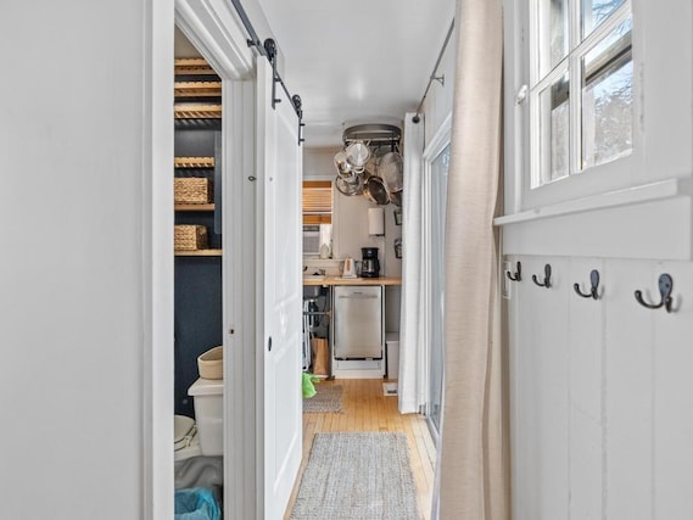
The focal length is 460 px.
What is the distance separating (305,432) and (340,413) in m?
0.47

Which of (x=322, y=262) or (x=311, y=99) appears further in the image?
(x=322, y=262)

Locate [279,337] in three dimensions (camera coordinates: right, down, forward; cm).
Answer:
(-32, 37, 217)

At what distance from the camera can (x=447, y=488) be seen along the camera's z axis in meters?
1.37

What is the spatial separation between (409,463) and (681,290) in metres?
2.50

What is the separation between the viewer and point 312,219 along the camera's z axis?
18.0 feet

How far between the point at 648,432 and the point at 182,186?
2.40 meters

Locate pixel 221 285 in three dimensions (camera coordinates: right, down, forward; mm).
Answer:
(-721, 148, 2656)

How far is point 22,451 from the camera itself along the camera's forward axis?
75 cm

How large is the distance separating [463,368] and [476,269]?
30 centimetres

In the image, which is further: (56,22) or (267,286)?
(267,286)

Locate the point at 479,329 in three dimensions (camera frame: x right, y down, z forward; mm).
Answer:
(400, 209, 1369)

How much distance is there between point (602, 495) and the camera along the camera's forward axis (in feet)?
2.83

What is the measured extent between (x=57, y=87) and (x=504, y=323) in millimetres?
1283

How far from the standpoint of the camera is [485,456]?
4.60 feet

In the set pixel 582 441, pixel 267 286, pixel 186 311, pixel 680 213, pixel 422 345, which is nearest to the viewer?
pixel 680 213

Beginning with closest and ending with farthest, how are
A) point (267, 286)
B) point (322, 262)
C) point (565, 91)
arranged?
point (565, 91)
point (267, 286)
point (322, 262)

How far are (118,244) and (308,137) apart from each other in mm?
4244

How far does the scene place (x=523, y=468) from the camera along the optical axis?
1.28 metres

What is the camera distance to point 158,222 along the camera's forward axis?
3.16 feet

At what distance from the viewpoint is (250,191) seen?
1.93m

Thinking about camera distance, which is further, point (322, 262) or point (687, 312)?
point (322, 262)

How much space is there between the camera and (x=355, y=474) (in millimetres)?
2683
